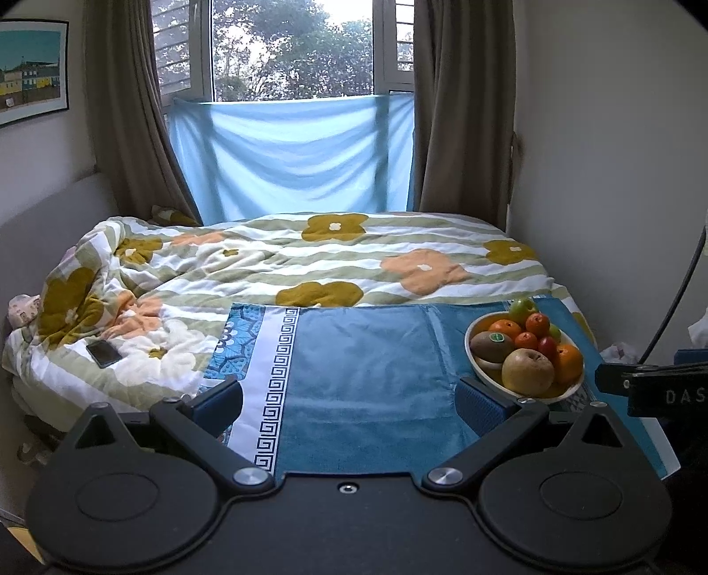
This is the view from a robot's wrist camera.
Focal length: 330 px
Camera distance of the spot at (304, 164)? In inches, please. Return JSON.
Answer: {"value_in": 63.5}
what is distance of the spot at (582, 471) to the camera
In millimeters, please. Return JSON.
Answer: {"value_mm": 53}
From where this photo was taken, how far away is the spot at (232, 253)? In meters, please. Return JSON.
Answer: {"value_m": 1.178}
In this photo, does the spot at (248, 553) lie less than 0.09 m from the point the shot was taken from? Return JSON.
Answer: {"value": true}
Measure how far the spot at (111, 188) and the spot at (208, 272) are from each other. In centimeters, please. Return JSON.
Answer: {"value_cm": 97.0}
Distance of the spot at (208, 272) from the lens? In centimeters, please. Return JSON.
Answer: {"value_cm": 109.7}
